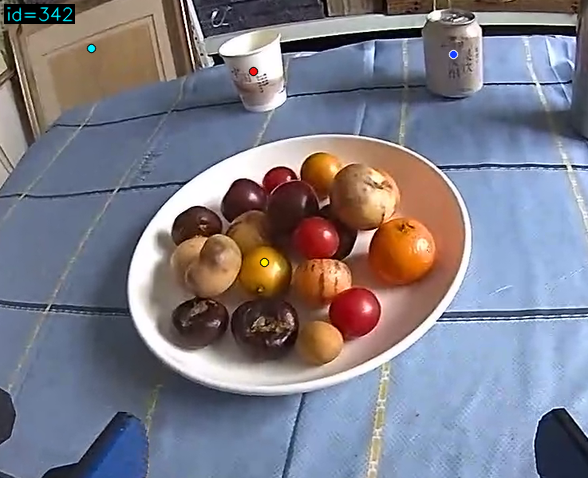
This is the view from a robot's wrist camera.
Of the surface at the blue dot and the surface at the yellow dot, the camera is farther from the surface at the blue dot.
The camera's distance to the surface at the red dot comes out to 53.7 centimeters.
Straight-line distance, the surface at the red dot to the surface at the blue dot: 22.0 centimeters.
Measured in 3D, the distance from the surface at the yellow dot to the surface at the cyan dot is 132.2 centimeters.
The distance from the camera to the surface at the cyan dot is 134.0 centimeters.
